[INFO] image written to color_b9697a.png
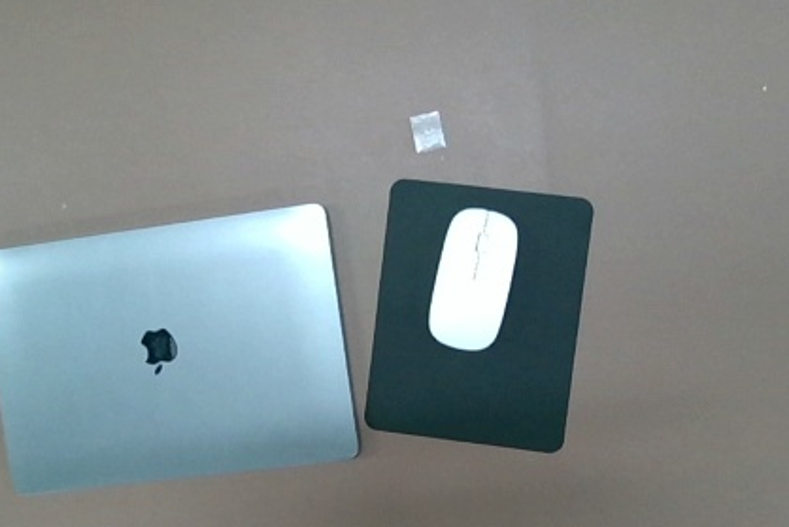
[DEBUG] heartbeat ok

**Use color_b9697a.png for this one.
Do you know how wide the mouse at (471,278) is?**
I'd estimate 0.059 m.

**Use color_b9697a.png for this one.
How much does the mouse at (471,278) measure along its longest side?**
My estimate is 0.112 m.

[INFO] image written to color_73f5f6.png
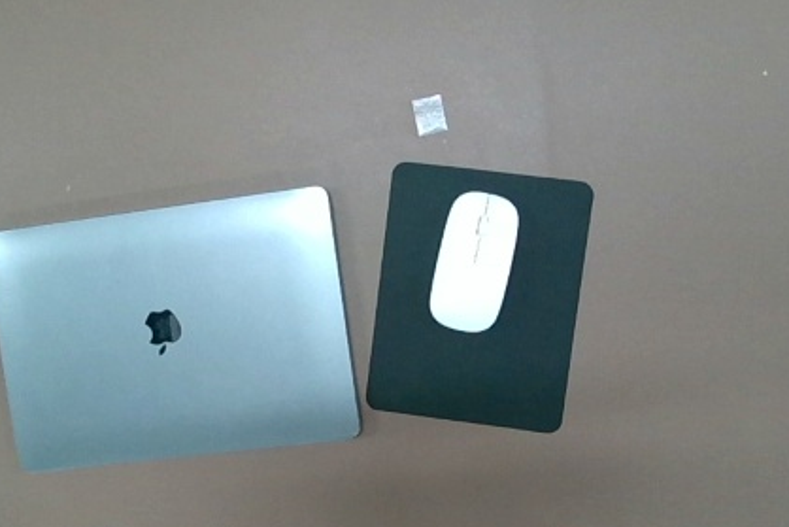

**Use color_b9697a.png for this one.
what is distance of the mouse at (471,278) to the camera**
Somewhere near 0.587 m.

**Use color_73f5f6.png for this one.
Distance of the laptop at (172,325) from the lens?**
0.604 m from the camera.

